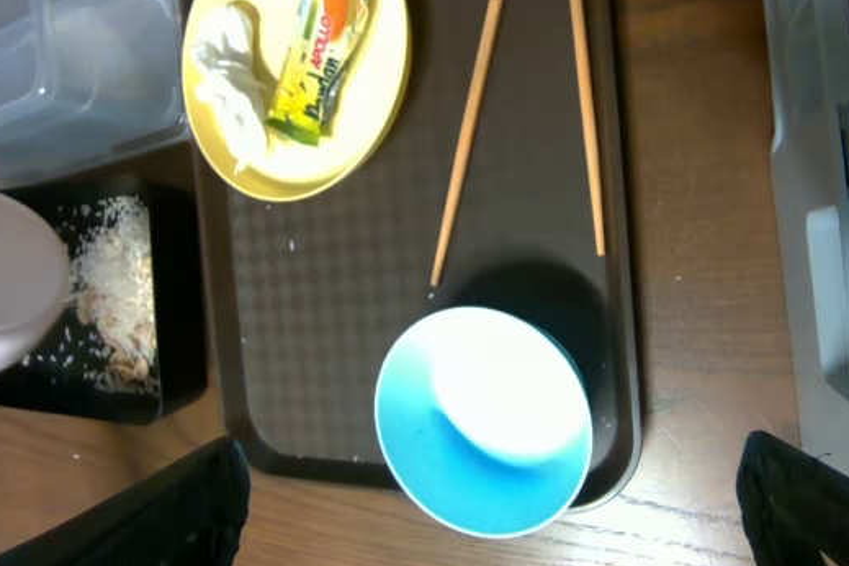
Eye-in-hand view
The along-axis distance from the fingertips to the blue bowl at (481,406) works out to 0.184 meters.
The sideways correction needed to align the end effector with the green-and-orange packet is 0.099 meters to the left.
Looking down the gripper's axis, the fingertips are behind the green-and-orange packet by 0.296 meters.
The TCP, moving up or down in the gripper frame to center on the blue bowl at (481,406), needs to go 0.123 meters down.
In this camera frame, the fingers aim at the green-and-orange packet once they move up.
